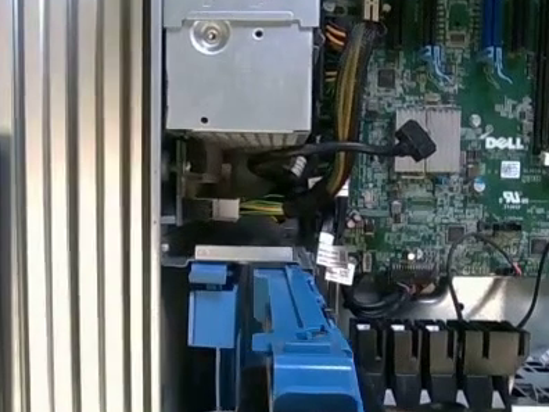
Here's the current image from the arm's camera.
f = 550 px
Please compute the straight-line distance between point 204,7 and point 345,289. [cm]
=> 22.8
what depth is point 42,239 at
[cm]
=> 41.0
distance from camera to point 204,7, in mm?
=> 234
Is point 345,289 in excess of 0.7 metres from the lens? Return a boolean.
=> False
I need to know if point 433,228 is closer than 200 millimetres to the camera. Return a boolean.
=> False
